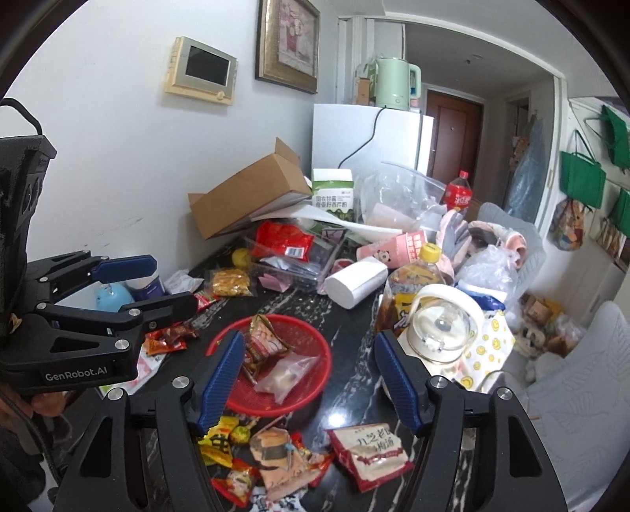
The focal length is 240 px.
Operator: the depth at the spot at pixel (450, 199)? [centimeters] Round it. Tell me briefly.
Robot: 70cm.
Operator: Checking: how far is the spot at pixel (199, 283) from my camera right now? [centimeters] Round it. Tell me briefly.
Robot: 51cm, roughly.
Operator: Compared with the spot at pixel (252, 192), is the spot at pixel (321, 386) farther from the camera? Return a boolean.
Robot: False
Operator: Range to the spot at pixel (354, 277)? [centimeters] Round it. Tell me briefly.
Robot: It's about 49cm away.
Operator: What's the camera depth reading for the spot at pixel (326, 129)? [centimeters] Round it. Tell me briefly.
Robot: Around 91cm.
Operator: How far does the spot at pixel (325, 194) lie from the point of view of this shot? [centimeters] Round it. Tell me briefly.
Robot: About 70cm from the camera.
